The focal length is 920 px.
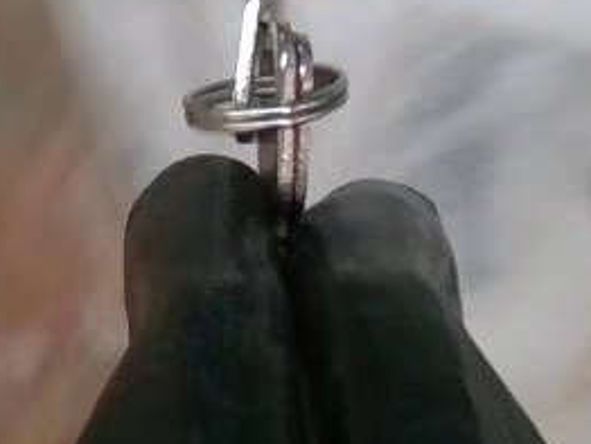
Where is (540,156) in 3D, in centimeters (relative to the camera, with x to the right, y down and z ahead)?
(17.8, -4.9, 69.3)

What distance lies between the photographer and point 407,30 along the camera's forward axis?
0.728 m

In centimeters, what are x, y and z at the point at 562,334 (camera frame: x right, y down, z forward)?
(19.5, 8.2, 70.0)

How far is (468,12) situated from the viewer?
705 mm

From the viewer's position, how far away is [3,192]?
441mm

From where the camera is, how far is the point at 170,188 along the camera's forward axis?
0.304 feet

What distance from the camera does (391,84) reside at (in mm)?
735

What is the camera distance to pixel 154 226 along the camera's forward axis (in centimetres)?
8.8

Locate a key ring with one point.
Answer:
(265, 95)

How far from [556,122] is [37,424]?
443mm

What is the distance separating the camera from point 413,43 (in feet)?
2.379

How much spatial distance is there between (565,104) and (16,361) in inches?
17.56

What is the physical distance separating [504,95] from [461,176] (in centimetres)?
6.9

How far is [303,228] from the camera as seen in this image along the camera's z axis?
0.089 metres
